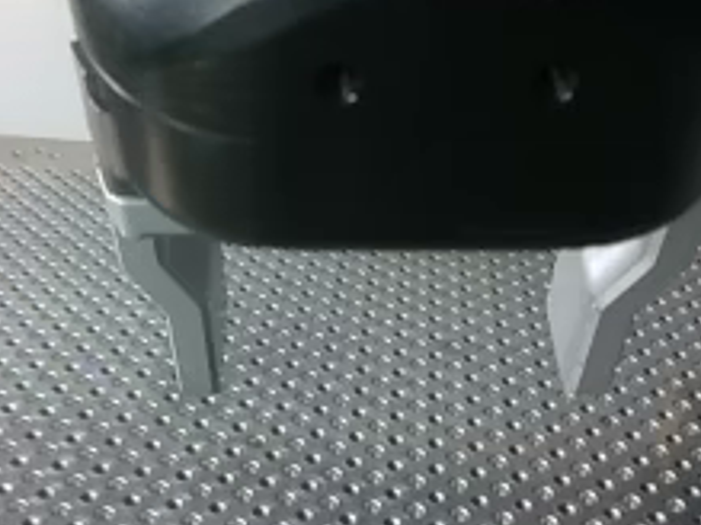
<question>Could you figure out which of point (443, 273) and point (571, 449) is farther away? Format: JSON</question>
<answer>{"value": "point (443, 273)"}</answer>
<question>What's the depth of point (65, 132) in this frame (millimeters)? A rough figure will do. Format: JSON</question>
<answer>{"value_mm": 1310}</answer>
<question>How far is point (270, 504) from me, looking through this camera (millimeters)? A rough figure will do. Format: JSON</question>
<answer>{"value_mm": 441}</answer>
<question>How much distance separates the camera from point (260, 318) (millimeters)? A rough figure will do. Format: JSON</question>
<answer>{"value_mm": 583}</answer>
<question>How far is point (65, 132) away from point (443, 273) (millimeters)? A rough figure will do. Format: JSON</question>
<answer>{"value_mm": 823}</answer>
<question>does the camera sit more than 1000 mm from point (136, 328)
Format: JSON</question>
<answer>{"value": false}</answer>
